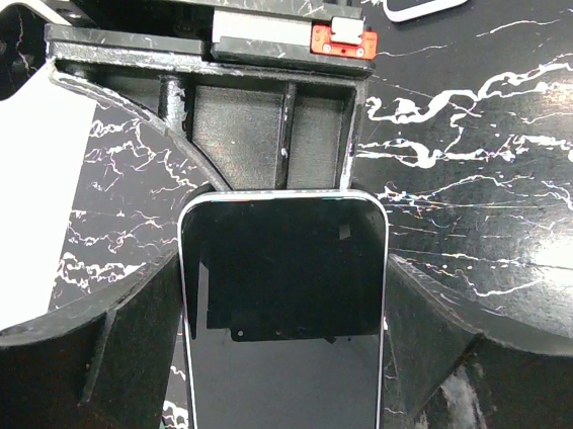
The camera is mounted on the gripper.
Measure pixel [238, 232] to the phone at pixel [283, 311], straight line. 0.032 m
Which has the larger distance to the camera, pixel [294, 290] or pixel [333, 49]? pixel [294, 290]
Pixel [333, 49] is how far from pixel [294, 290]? 0.079 m
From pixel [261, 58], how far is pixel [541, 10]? 0.280 m
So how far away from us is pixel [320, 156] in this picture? 0.139 m
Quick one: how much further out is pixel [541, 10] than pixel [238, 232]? 0.154 m
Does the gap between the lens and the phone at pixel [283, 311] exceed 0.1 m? yes
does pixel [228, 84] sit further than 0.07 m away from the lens yes
